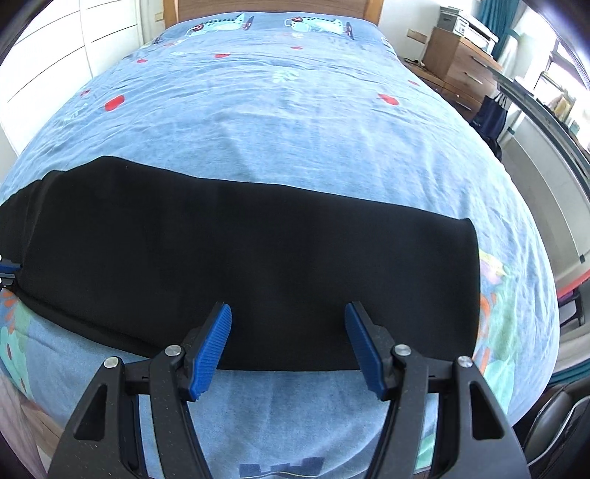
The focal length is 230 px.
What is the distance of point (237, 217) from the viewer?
159 mm

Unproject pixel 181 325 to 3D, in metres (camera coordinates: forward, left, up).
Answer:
(0.131, 0.069, -0.052)

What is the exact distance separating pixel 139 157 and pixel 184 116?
86 millimetres

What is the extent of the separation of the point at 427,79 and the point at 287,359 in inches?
70.22

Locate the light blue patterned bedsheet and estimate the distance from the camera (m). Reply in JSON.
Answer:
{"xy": [295, 122], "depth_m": 0.249}

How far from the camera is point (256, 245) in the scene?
0.495ft

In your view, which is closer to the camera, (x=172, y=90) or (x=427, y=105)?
(x=172, y=90)

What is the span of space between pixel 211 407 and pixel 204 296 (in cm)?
7.8

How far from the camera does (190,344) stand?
79 millimetres

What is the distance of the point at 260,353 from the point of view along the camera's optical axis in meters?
0.13

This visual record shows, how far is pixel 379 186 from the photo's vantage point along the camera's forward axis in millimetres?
208

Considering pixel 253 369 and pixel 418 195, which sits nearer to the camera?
pixel 253 369

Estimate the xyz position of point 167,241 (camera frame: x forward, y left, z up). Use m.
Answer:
(0.153, 0.089, 0.004)

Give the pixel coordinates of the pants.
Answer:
(474, 280)

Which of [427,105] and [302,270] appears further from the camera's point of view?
[427,105]

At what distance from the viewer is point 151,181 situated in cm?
16.6

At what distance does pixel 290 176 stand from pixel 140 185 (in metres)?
0.14

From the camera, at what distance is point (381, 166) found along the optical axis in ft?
0.73

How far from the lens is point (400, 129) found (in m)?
0.28
